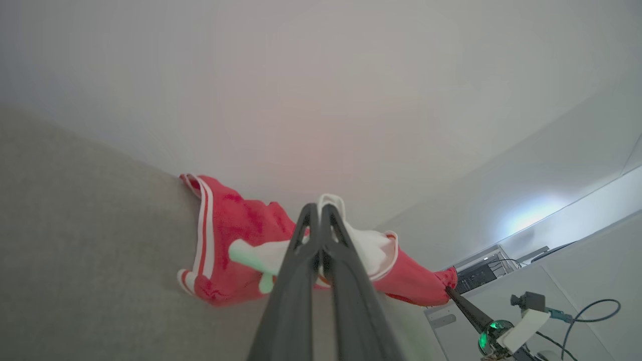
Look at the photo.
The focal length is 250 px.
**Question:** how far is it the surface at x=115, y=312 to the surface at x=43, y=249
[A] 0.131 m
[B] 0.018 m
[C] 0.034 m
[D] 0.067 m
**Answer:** [D]

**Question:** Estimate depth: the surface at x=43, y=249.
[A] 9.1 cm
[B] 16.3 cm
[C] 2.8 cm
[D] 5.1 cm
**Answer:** [B]

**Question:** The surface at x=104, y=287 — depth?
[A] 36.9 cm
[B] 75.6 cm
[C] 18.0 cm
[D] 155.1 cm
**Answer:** [C]

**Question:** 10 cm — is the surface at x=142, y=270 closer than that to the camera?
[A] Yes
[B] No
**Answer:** [B]

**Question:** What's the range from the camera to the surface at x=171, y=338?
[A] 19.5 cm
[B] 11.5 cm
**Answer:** [A]

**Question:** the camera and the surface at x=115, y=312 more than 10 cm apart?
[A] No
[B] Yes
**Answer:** [B]

